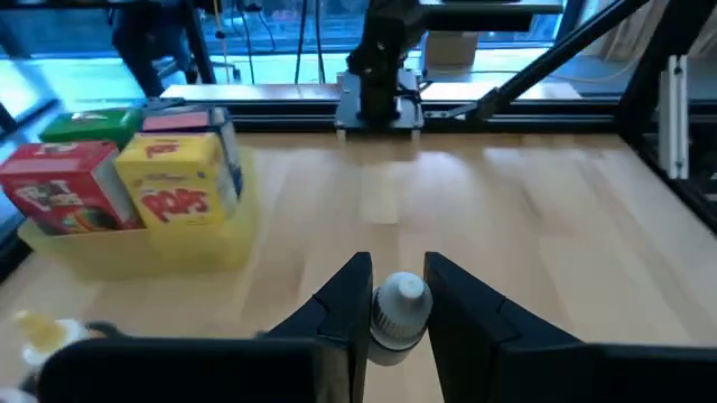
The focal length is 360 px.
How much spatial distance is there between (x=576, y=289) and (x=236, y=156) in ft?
1.11

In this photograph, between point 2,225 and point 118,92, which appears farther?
point 118,92

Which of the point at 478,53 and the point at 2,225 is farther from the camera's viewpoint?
the point at 478,53

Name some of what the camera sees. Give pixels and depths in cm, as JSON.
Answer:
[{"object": "small white-capped bottle", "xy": [400, 310], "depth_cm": 8.7}]

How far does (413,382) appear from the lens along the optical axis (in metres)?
0.27

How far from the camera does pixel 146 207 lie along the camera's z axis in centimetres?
31.0

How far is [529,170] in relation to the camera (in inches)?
18.25

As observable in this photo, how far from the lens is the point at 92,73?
2.99 metres

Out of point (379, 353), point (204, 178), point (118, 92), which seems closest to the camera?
point (379, 353)

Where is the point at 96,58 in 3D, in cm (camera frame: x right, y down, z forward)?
(-235.4, -130.3, 318.9)

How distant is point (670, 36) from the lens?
443 millimetres

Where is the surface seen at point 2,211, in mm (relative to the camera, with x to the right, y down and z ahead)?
(-408, 7, 408)

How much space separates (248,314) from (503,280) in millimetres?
234

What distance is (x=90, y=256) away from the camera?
1.053 feet

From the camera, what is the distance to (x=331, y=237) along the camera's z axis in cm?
38.2

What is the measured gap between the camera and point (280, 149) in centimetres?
51.2

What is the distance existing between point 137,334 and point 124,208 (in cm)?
10.7

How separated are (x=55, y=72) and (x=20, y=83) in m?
0.26
